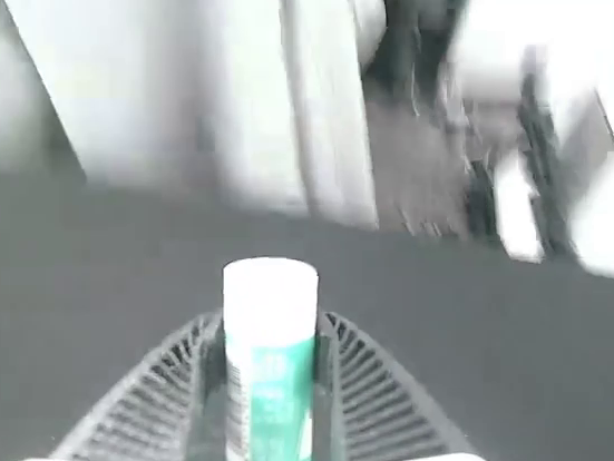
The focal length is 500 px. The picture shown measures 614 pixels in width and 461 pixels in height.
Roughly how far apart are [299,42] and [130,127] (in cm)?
20.7

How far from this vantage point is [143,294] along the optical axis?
379 mm

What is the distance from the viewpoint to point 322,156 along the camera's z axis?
0.588m

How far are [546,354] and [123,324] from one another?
0.307 metres

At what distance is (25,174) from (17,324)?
15.4 centimetres

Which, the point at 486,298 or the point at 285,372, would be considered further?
the point at 486,298

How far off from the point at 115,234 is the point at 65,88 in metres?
0.224

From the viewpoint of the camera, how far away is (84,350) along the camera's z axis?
35.2 cm

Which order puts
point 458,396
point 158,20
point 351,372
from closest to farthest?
point 351,372 → point 458,396 → point 158,20

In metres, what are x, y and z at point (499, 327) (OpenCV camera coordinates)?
(0.144, 0.073, 0.372)

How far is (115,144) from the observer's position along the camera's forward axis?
57.0 cm

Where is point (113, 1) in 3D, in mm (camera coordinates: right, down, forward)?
(-183, -217, 483)

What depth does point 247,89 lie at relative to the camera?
0.525 m

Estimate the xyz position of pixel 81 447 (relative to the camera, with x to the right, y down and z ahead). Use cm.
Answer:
(-3.8, 3.7, 8.5)

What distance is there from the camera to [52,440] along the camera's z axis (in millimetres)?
317

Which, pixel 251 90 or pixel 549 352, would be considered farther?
pixel 251 90

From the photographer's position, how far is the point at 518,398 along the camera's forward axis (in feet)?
1.121

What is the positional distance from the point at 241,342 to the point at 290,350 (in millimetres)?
12

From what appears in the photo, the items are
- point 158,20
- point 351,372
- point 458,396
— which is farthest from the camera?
point 158,20

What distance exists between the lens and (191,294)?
1.248 feet

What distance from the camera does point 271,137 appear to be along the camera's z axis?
55.4cm

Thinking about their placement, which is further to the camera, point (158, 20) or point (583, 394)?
point (158, 20)

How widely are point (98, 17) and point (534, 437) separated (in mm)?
517
